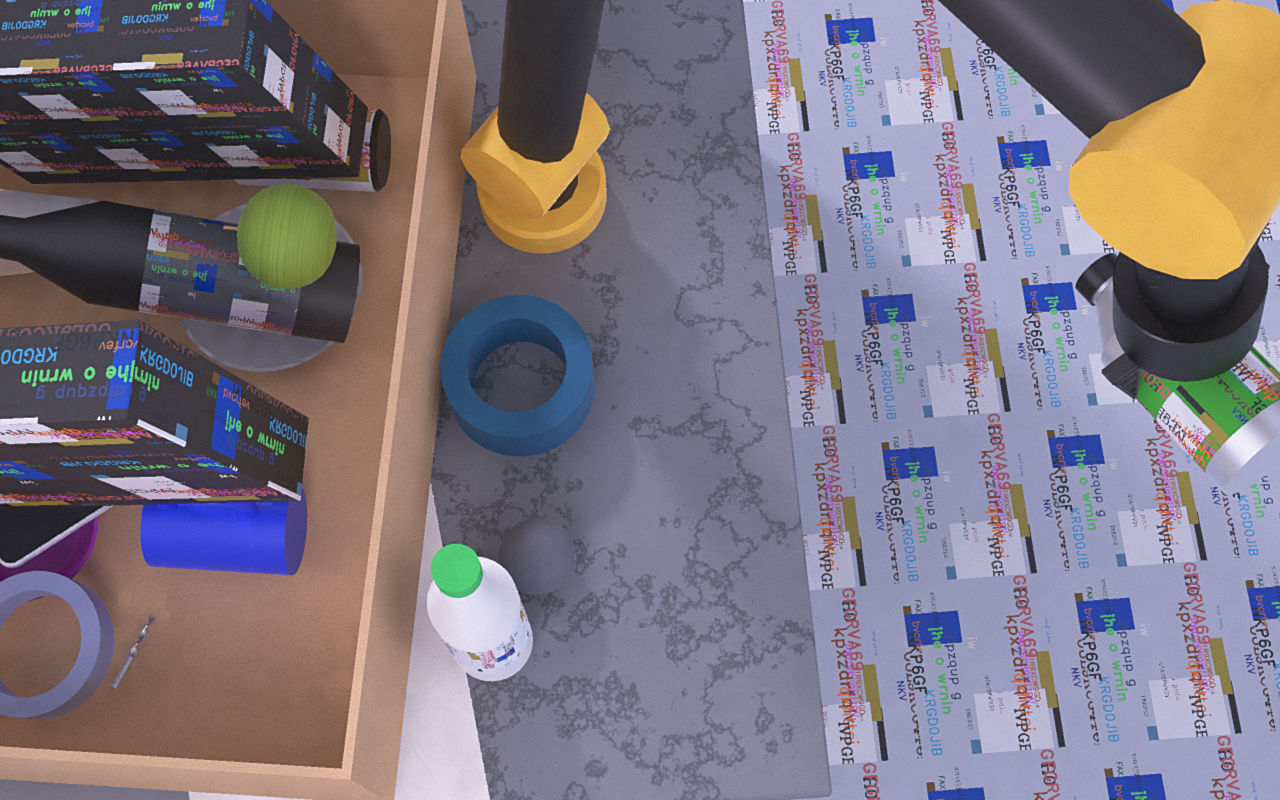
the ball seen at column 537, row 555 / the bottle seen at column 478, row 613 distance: 0.139 m
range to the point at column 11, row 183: 1.297 m
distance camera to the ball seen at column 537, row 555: 1.136 m
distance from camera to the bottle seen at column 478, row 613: 1.002 m
